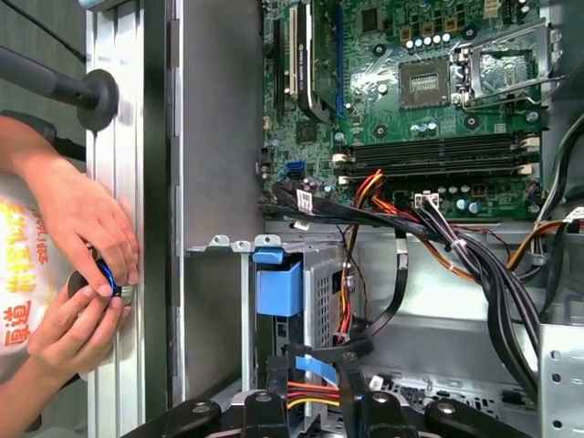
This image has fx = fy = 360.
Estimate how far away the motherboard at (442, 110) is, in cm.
31.5
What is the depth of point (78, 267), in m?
0.408
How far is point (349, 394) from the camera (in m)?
0.121
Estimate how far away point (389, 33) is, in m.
0.324
